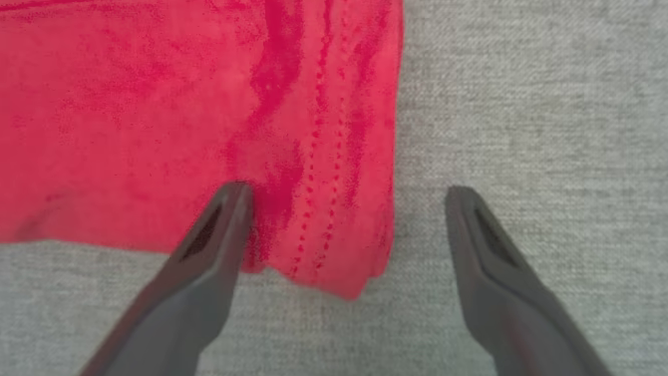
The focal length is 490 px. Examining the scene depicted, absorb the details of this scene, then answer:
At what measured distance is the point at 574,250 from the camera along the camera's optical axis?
0.360ft

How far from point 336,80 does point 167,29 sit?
0.159 ft

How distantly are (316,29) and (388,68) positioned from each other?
0.060 feet

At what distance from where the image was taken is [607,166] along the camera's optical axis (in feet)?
0.35

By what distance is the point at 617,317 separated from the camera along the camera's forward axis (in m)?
0.11

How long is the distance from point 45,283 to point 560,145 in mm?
134

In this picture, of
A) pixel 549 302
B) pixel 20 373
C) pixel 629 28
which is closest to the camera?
pixel 549 302

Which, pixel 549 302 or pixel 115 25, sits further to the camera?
pixel 115 25

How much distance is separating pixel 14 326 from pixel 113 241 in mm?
39

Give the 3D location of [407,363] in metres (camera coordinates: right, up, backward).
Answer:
(0.017, -0.041, -0.117)

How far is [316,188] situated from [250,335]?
0.04m

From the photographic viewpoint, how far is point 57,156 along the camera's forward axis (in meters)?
0.12

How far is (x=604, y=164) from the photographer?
108 millimetres

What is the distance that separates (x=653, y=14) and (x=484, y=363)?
0.09m

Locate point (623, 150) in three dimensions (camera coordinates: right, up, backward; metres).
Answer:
(0.064, 0.008, -0.107)

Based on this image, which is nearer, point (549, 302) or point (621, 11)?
point (549, 302)

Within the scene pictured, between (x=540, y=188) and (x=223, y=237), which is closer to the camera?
(x=223, y=237)

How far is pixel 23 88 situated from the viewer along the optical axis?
0.412ft

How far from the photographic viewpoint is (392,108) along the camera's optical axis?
10.6 centimetres

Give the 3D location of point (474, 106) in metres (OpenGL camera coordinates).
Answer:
(0.032, 0.019, -0.111)

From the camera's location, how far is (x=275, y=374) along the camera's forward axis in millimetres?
122

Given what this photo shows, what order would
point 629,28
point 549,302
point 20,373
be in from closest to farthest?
point 549,302 < point 629,28 < point 20,373

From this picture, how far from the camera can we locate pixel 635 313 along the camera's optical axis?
0.357ft
